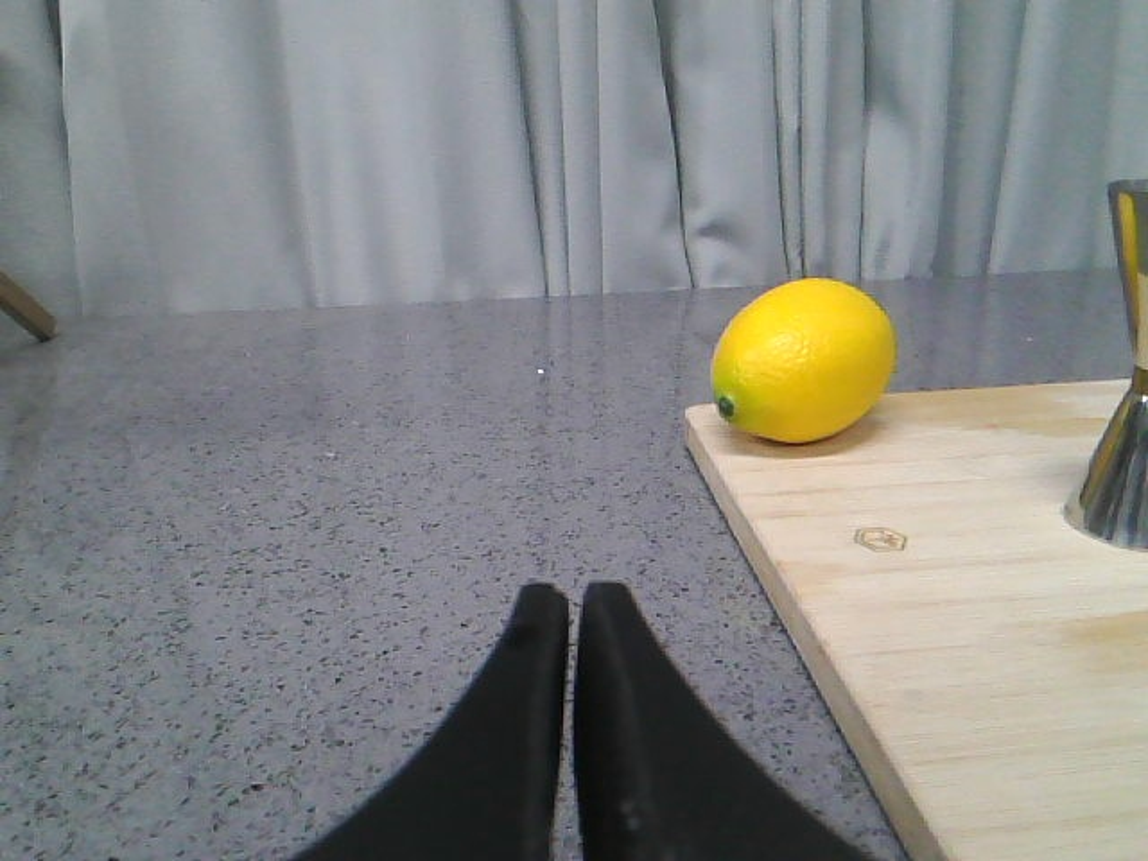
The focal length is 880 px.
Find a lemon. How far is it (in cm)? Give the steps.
Location: (802, 359)
Opposite edges: (713, 360), (894, 360)
Span in the image = 894 - 713 = 181 px
Real span ≈ 7.5 cm
Distance = focal length · real span / span in the image = 880 · 7.5 / 181 = 36.5 cm
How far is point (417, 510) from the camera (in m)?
0.376
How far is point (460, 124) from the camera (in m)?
0.685
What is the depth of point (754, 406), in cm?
35.6
